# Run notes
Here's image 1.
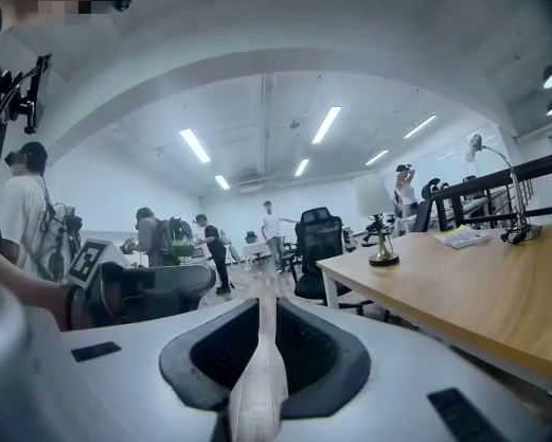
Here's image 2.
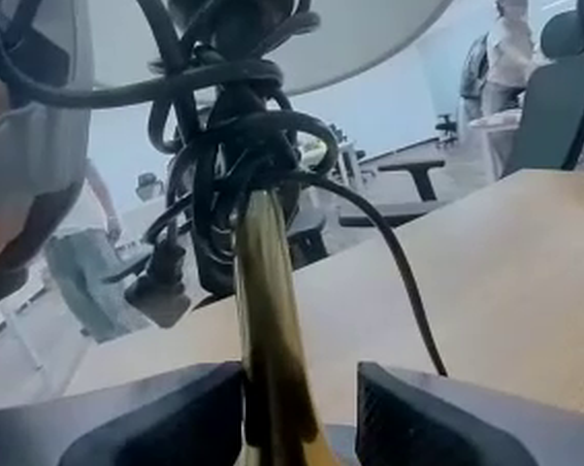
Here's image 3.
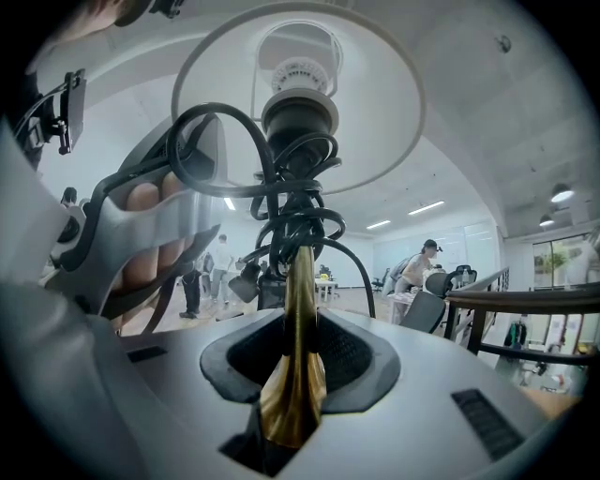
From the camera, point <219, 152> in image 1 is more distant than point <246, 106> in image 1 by 4.4 feet.
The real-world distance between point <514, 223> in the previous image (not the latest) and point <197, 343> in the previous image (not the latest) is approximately 1.4 feet.
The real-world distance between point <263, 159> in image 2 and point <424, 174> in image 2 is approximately 3.6 feet.
